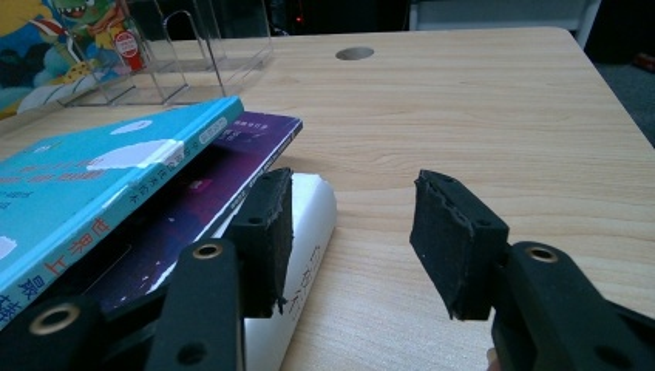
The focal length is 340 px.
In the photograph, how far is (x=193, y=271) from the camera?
0.214 ft

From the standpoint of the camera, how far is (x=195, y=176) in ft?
0.590

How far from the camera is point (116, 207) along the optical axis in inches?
4.96

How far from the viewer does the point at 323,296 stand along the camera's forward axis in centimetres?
16.7

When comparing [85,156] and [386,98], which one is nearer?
[85,156]

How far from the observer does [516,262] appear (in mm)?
67

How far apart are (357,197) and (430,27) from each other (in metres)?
1.742

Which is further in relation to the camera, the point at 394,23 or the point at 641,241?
the point at 394,23

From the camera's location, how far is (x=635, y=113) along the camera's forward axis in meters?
1.361

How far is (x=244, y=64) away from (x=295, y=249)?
32.4 centimetres

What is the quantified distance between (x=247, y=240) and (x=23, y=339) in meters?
0.039

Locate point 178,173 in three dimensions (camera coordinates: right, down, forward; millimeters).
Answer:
(-81, -7, 184)

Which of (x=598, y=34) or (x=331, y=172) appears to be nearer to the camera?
(x=331, y=172)

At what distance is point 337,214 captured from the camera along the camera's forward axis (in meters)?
0.192

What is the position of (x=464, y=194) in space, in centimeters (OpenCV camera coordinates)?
(3.6, 0.2, 8.8)

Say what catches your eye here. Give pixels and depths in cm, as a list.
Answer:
- bottom book (305,263): 15.2 cm

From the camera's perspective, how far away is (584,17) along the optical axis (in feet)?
4.703

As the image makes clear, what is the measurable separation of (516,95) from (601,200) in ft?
0.458
